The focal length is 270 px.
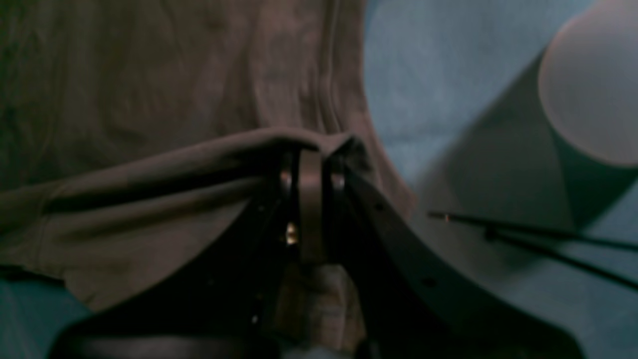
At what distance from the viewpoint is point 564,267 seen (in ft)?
0.483

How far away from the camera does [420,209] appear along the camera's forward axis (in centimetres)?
16.0

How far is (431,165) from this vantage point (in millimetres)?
160

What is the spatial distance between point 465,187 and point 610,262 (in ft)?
0.275

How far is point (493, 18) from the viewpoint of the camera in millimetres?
158

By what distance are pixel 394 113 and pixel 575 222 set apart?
0.116 meters

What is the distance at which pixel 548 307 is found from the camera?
0.484 ft

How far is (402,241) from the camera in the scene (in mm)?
69

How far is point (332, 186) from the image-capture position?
94 millimetres

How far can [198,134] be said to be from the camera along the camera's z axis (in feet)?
0.534

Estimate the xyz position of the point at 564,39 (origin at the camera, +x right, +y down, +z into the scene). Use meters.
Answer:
(0.140, -0.080, 0.153)

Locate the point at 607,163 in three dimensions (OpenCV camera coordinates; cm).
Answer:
(15.8, -0.9, 14.7)

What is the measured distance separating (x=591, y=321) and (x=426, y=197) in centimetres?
10.8
